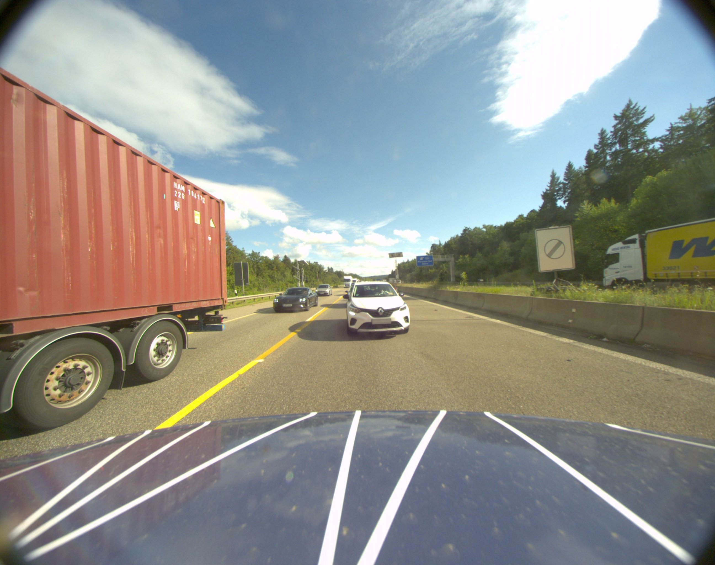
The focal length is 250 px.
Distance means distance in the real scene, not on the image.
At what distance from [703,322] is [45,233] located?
9925mm

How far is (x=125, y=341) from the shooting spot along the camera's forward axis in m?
3.75

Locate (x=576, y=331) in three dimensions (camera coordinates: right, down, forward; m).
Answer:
(6.12, 1.29, 7.05)

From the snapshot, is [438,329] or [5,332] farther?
[438,329]

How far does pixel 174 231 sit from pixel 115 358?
2290mm

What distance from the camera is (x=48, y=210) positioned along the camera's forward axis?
2.74 meters

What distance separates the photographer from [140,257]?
12.7 feet

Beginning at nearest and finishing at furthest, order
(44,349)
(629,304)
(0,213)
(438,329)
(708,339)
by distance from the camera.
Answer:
1. (0,213)
2. (44,349)
3. (708,339)
4. (629,304)
5. (438,329)

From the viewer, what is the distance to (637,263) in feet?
51.8

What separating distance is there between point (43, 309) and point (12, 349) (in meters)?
0.44

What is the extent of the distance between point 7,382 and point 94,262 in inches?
58.6

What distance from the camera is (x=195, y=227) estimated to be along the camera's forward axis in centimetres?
524

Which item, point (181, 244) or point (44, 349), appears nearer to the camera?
point (44, 349)

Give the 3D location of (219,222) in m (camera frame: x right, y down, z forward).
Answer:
(-3.36, -1.52, 6.07)

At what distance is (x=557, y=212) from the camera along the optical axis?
77549mm

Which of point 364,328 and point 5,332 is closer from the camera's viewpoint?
point 5,332

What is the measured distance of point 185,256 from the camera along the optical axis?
4.91 m

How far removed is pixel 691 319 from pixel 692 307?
1.73 feet

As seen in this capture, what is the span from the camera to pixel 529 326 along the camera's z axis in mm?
8501

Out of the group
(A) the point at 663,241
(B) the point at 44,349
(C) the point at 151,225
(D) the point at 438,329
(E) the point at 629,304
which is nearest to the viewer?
(B) the point at 44,349

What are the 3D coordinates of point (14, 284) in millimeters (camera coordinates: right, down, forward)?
(-3401, -4, 2481)

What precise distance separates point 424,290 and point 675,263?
15.5m

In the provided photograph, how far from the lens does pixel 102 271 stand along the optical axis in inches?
130
